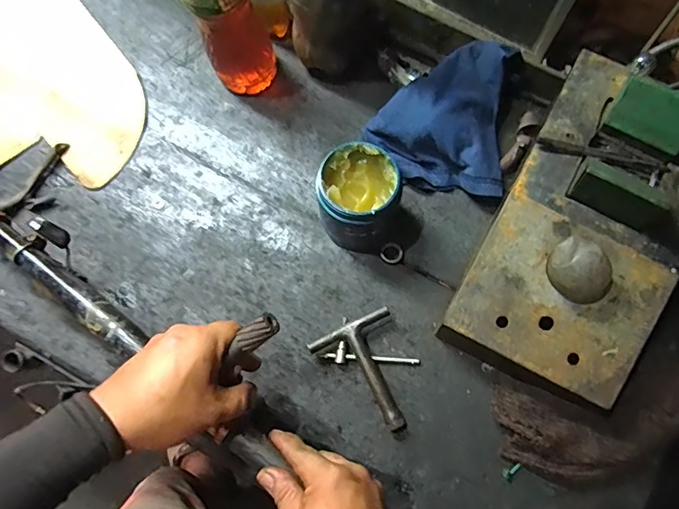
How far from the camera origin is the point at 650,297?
0.442 metres

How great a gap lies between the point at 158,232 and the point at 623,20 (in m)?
0.700

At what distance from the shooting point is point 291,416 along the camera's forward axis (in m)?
0.541

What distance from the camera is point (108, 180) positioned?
0.640 m

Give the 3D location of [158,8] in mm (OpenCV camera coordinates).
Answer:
(-252, -346, 716)

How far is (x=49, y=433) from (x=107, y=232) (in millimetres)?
309

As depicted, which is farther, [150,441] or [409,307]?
[409,307]

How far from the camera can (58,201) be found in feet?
2.087

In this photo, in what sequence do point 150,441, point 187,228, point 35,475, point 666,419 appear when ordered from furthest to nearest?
1. point 187,228
2. point 666,419
3. point 150,441
4. point 35,475

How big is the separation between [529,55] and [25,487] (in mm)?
694

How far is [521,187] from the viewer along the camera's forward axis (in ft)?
1.559

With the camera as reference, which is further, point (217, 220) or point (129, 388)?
point (217, 220)

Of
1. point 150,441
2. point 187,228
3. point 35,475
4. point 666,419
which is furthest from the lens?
point 187,228

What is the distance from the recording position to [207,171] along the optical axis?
0.633m

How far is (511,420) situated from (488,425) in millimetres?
36

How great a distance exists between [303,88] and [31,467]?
510 millimetres

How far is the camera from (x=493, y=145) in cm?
58.7

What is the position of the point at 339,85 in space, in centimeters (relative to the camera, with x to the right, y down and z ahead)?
(0.2, -22.7, 66.2)

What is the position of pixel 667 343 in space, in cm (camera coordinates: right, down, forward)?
(38.3, 10.4, 53.3)

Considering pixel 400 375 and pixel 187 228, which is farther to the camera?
pixel 187 228

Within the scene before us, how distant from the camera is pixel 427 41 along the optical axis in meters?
0.658

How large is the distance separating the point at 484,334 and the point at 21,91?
65.7 centimetres

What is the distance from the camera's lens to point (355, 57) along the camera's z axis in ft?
2.151
